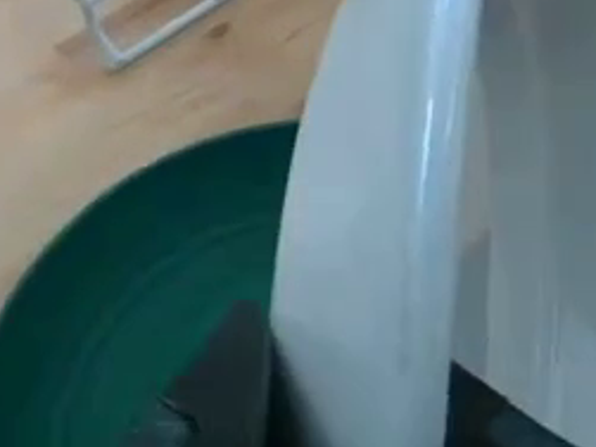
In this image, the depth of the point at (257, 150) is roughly 29.8 centimetres.
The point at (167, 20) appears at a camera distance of 38.7 centimetres.
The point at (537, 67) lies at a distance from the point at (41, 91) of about 24.8 centimetres.
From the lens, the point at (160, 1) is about 39.6 centimetres away.
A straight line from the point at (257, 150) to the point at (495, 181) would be 13.4 centimetres long.
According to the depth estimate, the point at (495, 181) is 18.0 centimetres from the camera.
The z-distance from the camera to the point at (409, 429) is 7.0 centimetres.
